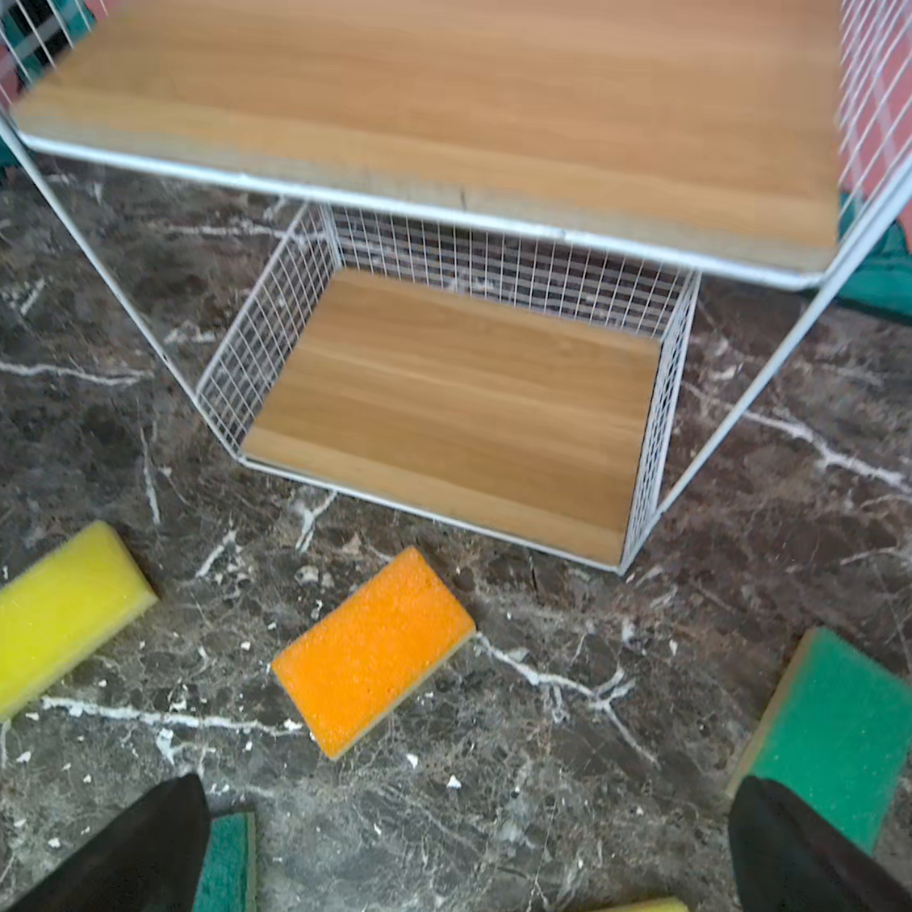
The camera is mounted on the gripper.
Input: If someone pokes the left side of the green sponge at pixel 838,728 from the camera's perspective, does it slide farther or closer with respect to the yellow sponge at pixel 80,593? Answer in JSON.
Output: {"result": "farther"}
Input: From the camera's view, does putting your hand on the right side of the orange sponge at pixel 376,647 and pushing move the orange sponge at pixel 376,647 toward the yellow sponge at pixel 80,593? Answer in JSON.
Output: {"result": "yes"}
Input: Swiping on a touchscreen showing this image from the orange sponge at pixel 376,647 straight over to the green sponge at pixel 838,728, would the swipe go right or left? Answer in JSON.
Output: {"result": "right"}
